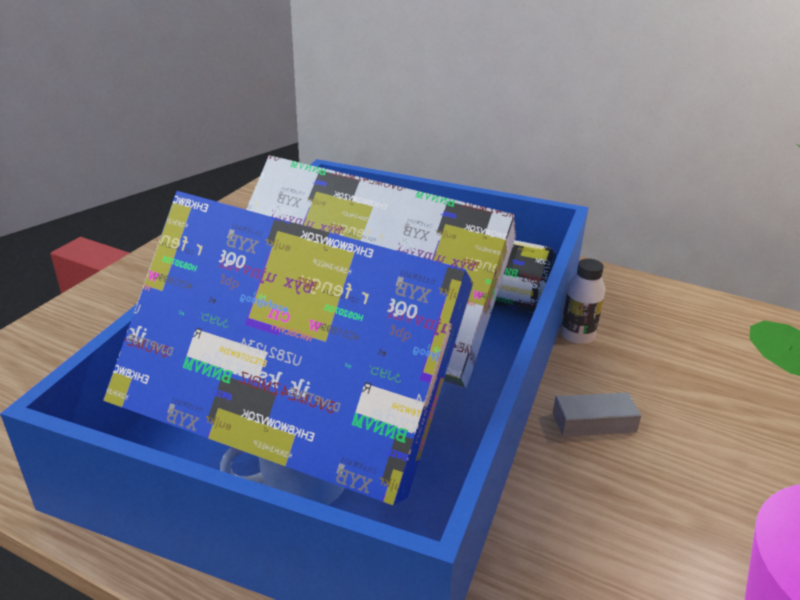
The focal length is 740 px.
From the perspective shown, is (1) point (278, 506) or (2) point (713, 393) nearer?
(1) point (278, 506)

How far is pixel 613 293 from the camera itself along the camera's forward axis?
1025 millimetres

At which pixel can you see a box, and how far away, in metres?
(292, 344), 0.603 metres

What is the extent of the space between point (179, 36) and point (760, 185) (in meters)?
2.518

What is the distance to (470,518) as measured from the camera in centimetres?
54.2

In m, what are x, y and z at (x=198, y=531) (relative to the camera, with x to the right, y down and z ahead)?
(-0.165, 0.190, 0.604)

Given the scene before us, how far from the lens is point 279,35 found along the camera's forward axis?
330.0 centimetres

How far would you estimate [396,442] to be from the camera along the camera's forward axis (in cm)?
57.2

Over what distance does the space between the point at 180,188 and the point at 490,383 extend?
259.5 cm

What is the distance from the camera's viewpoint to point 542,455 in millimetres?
761

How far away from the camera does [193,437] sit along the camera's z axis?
767 millimetres

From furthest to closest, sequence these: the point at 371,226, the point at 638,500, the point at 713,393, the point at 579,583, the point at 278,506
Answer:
the point at 713,393 → the point at 371,226 → the point at 638,500 → the point at 579,583 → the point at 278,506

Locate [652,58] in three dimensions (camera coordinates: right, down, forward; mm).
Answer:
(363, -347, 1059)

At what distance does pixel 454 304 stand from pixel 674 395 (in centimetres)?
39.4

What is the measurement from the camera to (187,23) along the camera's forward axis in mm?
2963

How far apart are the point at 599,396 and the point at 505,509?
0.180 meters

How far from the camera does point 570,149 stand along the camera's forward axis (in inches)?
46.51

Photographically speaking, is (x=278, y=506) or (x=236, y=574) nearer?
(x=278, y=506)
